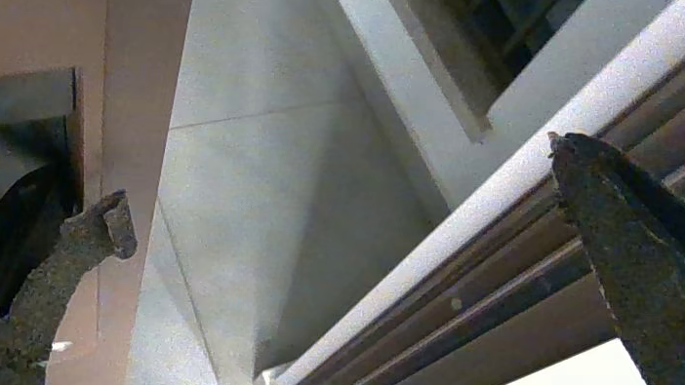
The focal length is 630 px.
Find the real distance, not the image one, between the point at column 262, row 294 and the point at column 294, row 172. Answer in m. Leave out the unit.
0.28
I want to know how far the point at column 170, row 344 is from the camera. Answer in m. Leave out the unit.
1.13
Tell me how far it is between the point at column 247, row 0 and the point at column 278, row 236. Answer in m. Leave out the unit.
0.61
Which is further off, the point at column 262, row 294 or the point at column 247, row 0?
point at column 247, row 0
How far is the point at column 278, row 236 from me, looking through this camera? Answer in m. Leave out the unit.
1.29
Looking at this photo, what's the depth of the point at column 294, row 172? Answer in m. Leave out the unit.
1.36
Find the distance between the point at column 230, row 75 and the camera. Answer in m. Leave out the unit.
1.40
